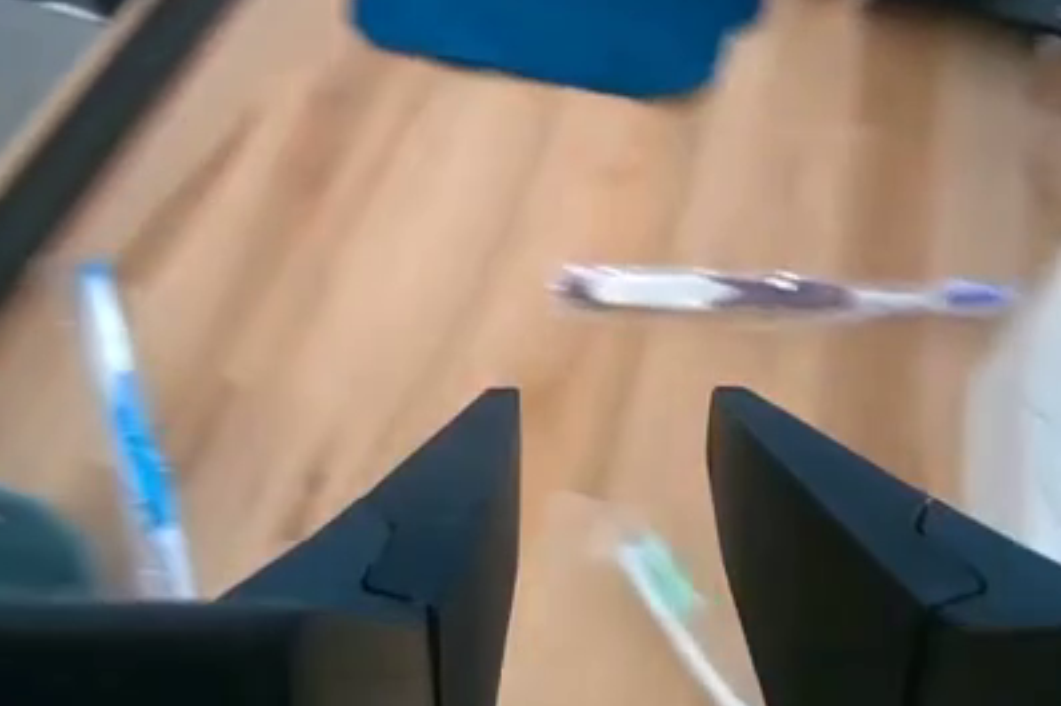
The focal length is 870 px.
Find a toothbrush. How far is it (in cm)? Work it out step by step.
Pixel: (606, 289)
Opposite edges: (555, 285), (1014, 301)
Apparent size = sqrt((1014 - 555)**2 + (301 - 285)**2) = 459 px
True size ~ 19.9 cm
Depth = focal length * true size / apparent size = 870 * 19.9 / 459 = 37.7 cm
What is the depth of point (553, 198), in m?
0.39
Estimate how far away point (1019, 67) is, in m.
0.45
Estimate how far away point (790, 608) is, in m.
0.08
